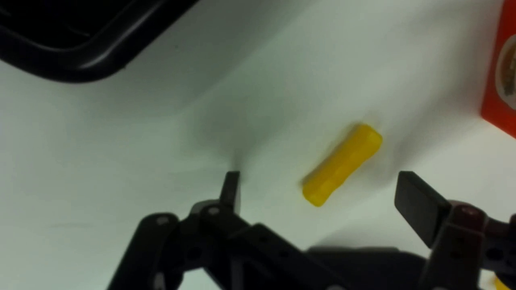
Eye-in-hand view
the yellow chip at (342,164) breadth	15 mm.
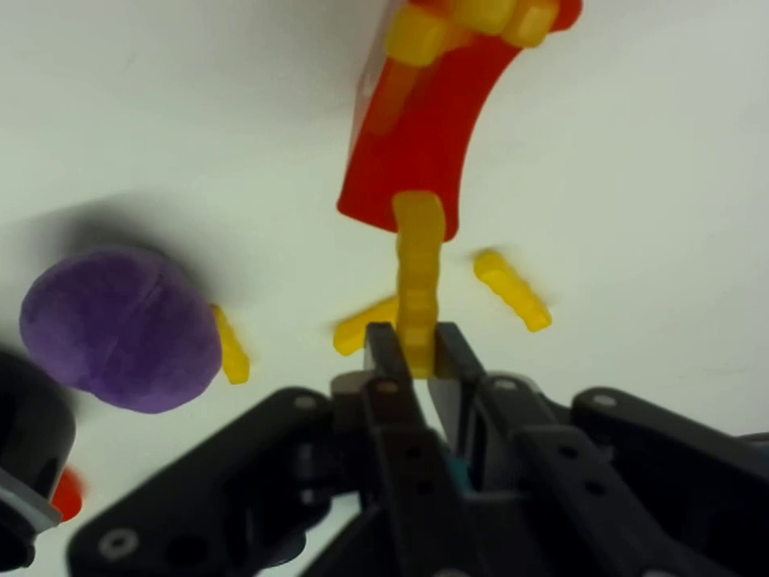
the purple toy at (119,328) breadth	87 mm.
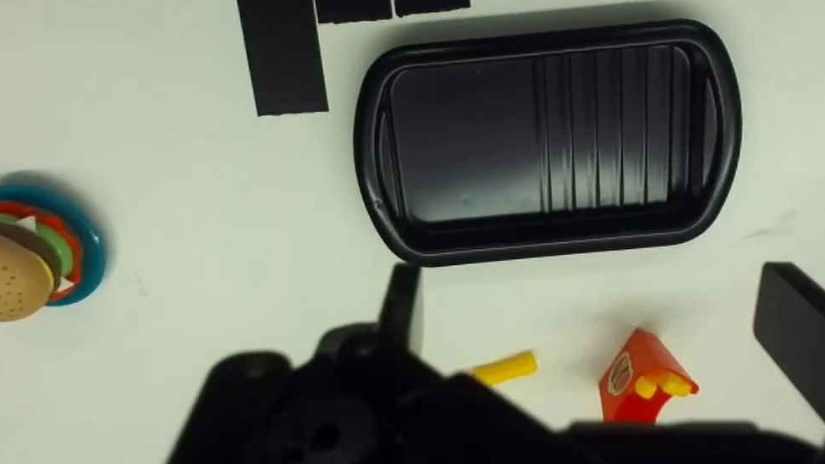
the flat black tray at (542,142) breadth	154 mm.
